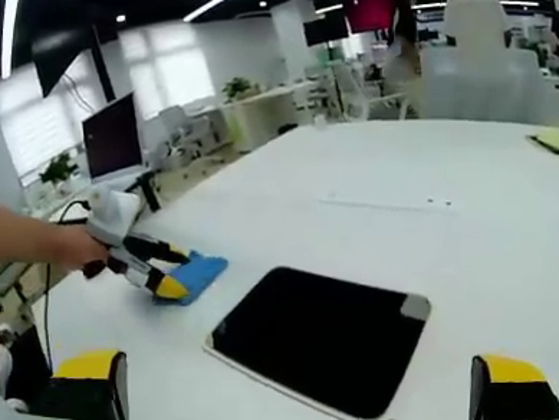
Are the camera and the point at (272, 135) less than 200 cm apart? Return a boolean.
False
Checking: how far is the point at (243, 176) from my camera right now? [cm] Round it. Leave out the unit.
87
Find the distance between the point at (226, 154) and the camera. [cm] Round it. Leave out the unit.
429
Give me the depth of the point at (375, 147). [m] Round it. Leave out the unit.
0.80
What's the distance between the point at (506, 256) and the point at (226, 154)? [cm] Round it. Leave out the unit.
421
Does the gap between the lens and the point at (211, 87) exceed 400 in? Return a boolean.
False
